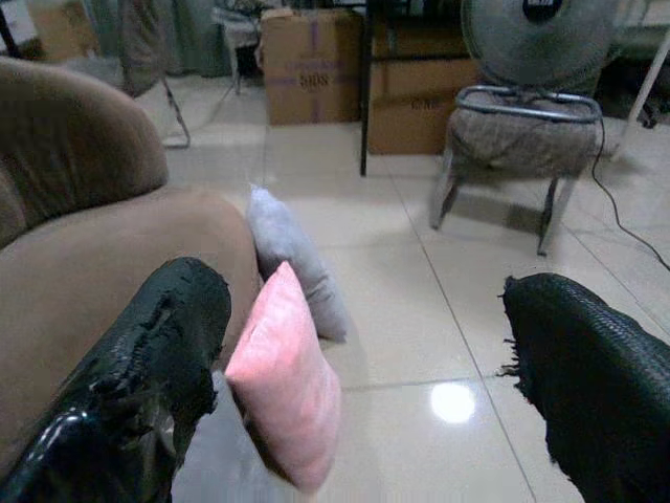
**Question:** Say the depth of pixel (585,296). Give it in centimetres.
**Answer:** 7.9 centimetres

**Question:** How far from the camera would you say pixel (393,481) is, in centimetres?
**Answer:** 84.3 centimetres

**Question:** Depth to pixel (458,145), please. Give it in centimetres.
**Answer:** 129.2 centimetres

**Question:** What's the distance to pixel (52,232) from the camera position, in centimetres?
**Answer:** 88.4 centimetres

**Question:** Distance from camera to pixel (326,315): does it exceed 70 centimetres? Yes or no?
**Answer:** yes

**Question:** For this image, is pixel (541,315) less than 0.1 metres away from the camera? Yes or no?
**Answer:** yes

